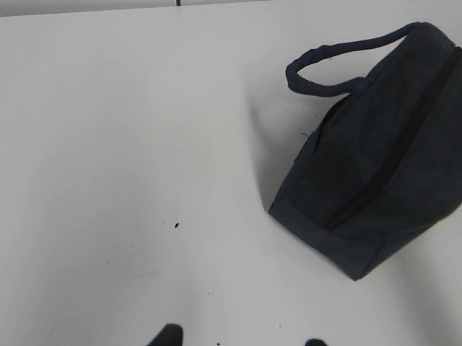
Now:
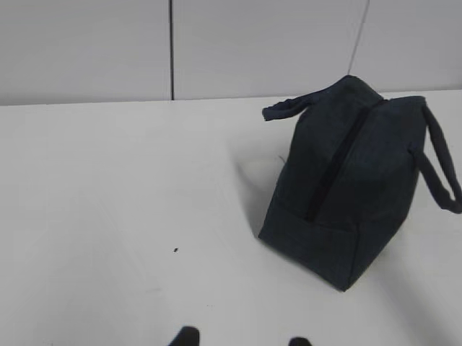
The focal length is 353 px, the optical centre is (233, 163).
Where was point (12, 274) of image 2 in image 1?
[20, 262]
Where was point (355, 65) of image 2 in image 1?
out of view
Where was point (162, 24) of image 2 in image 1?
out of view
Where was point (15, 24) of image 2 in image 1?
out of view
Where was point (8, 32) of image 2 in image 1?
out of view
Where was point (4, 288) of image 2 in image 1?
[15, 277]
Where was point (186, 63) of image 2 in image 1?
out of view
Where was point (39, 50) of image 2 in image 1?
out of view
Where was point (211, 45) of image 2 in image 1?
out of view
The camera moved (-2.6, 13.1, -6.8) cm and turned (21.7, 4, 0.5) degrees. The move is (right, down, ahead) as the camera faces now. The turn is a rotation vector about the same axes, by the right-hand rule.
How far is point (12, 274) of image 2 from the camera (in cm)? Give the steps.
Same point in image 1: (20, 262)
Lens distortion: small
With the camera's turn undone = (20, 262) rotated by (-21.7, -4, -0.5) degrees = (-66, 447)
Parallax in y = 447 - 274 = 173 px
Pixels from centre = 447 - 163 = 284 px
Depth = (focal length · move down - pixels from centre · move ahead) / parallax = (353 · 13.1 - 284 · (-6.8)) / 173 = (4624.3 - (-1931.2)) / 173 = 6555.5 / 173 = 37.9 cm
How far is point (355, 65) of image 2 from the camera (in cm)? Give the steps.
Same point in image 1: out of view, so can't triangulate
Depth by eye ≈ 68.4 cm
